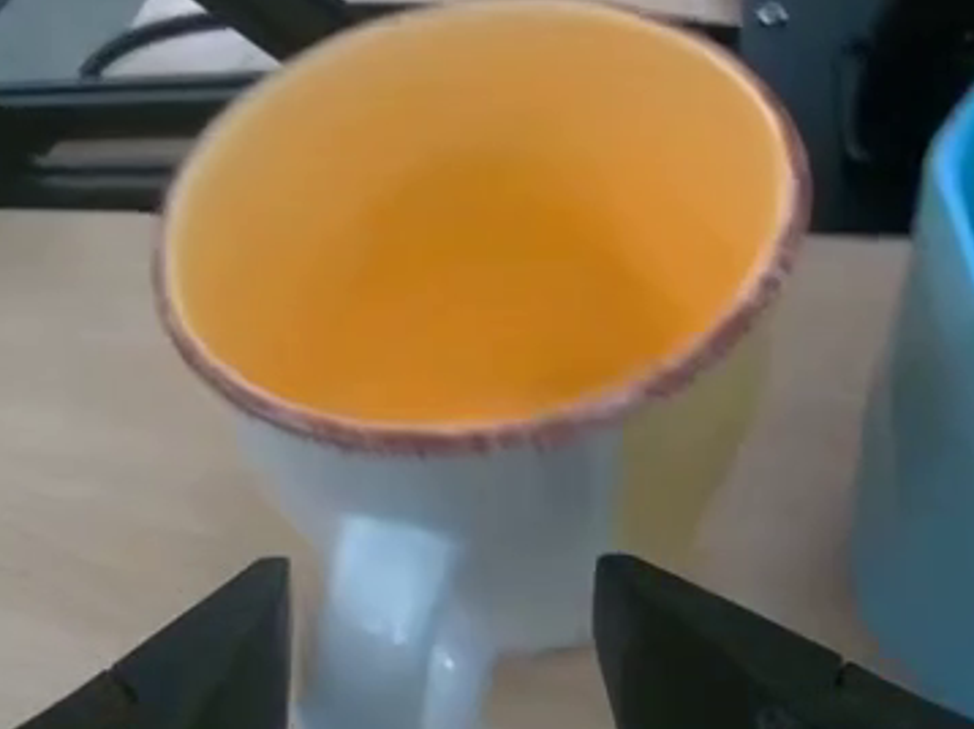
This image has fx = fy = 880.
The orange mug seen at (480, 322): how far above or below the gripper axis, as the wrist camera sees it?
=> up: 15 mm
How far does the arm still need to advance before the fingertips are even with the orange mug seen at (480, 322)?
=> approximately 78 mm
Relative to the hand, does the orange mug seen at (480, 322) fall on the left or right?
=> right
